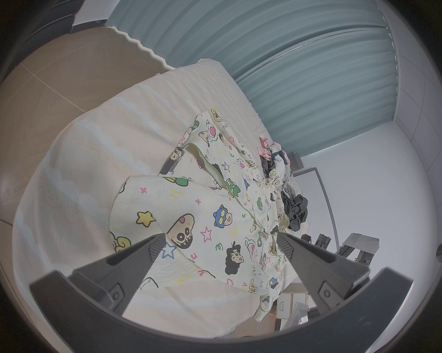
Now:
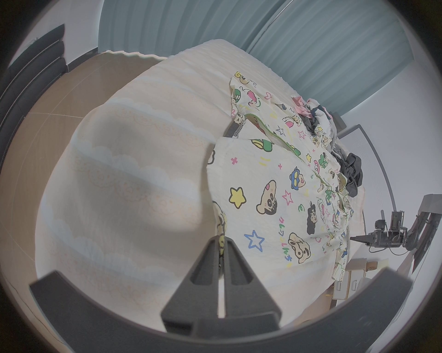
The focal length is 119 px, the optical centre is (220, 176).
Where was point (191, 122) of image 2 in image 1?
[153, 168]
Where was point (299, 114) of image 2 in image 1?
[260, 155]
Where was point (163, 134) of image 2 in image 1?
[126, 180]
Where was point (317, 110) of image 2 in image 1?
[277, 155]
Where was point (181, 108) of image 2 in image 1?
[147, 151]
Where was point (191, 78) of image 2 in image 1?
[167, 111]
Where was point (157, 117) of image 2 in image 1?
[123, 159]
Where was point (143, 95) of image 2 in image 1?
[116, 126]
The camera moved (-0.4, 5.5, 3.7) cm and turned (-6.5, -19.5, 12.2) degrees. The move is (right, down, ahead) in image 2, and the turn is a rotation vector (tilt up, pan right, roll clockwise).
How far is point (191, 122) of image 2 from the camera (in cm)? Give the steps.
In image 1: (153, 168)
Lens distortion: too large to triangulate
Estimated depth: about 14.5 cm
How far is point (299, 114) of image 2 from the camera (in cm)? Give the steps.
In image 1: (260, 155)
Lens distortion: too large to triangulate
Estimated depth: about 46.1 cm
